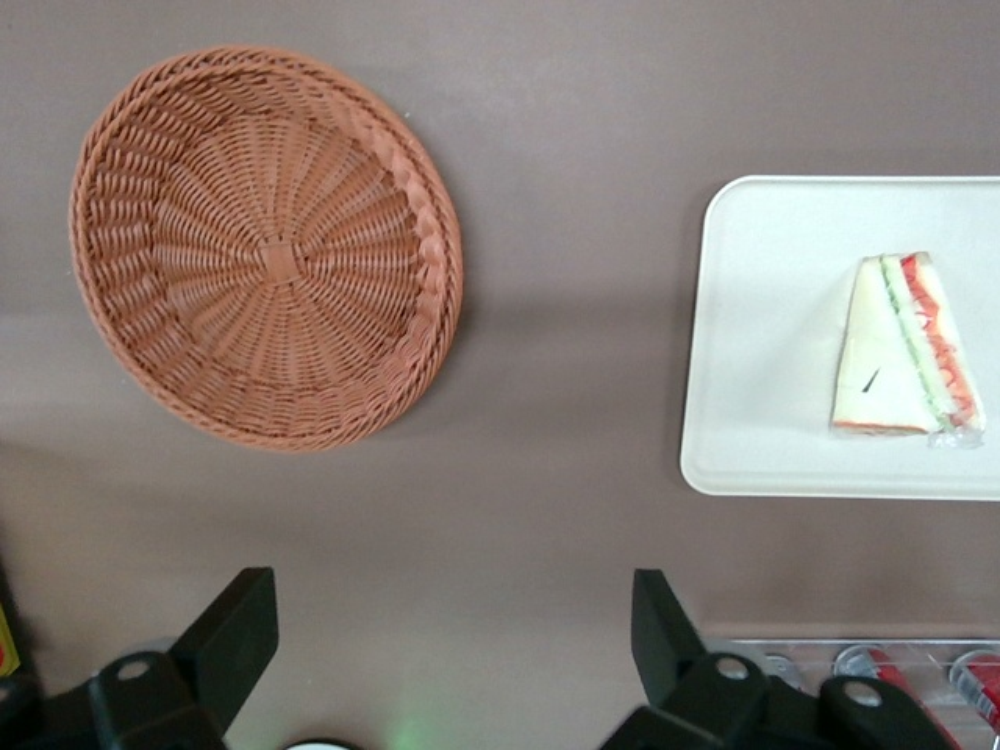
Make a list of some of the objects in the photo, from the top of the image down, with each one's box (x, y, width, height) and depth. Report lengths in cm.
round wicker basket: [70, 47, 392, 405]; 48.2 cm
white tray: [681, 177, 319, 323]; 47.3 cm
wrapped sandwich: [831, 253, 153, 194]; 43.0 cm

